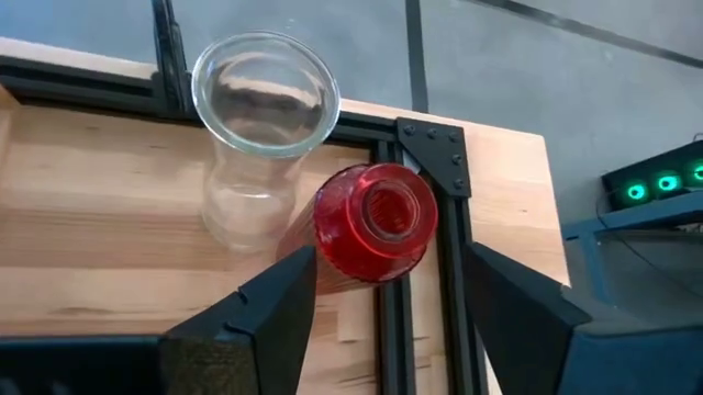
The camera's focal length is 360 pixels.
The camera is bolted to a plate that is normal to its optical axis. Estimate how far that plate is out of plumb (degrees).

65

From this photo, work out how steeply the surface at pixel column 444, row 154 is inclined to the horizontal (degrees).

4

